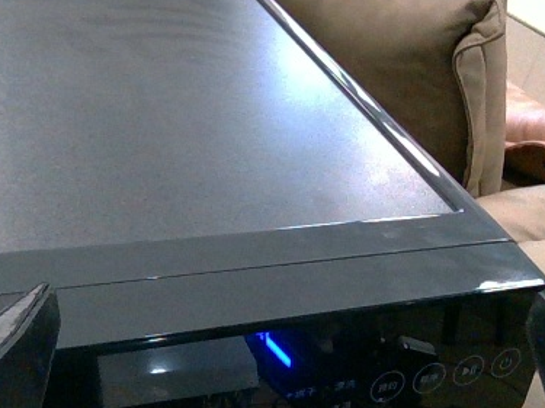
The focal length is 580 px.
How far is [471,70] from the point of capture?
0.587m

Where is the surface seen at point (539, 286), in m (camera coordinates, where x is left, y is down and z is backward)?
(-0.121, 0.038, -0.271)

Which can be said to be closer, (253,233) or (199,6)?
(253,233)

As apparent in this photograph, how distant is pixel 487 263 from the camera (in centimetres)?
27.7

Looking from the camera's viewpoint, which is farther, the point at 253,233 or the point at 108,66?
the point at 108,66

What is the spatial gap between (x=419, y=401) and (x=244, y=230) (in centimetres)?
11.3

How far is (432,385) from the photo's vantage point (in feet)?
0.888

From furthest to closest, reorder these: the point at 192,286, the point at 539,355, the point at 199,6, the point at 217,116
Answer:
the point at 199,6
the point at 217,116
the point at 192,286
the point at 539,355

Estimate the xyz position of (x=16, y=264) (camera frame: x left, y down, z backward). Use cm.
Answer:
(9.8, 2.3, -21.6)

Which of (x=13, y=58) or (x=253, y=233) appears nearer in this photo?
(x=253, y=233)

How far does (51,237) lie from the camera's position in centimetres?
23.8

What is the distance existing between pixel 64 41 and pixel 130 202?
0.205 m

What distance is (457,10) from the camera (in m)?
0.566

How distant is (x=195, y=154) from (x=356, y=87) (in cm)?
16.2

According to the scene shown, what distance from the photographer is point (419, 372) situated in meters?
0.263

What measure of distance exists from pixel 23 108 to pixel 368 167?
0.201 m

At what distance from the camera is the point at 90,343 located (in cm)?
19.3

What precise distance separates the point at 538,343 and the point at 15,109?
0.984ft

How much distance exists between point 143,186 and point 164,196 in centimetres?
1.3

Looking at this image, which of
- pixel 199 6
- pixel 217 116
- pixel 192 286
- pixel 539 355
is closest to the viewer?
pixel 539 355

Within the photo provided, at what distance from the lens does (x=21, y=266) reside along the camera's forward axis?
216mm

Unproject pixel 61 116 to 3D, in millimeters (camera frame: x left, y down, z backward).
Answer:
(120, -50, -322)

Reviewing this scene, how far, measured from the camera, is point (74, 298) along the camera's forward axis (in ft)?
0.683
